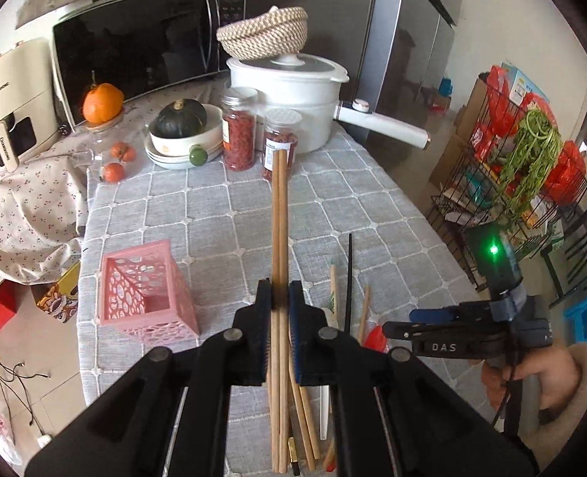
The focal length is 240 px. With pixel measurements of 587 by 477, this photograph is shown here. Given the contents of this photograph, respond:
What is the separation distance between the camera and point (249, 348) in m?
0.075

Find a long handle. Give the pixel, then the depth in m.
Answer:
[392,126], 0.413 m

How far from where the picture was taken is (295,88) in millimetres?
332

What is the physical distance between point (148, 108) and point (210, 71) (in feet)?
0.582

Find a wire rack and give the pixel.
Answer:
[499,198]

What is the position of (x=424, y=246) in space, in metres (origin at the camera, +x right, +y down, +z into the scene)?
(0.225, 0.015, 0.363)

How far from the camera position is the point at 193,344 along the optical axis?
237mm

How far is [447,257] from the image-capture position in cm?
35.2

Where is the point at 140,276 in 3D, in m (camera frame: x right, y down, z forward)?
(-0.166, 0.044, 0.219)

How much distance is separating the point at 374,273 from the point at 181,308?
254 mm

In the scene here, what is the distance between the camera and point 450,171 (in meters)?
0.920

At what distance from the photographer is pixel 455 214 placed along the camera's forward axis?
53.0 centimetres

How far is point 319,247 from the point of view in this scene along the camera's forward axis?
1.118 ft

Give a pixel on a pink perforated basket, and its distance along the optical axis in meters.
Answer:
[145,290], 0.238 meters

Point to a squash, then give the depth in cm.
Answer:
(181,128), 35.4 cm

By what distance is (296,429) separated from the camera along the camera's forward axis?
0.191 metres

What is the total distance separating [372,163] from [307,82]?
23.5cm

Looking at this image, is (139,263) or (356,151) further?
(356,151)

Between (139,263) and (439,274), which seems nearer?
(139,263)

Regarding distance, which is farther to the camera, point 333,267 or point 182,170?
point 182,170

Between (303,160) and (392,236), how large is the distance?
22.7 cm
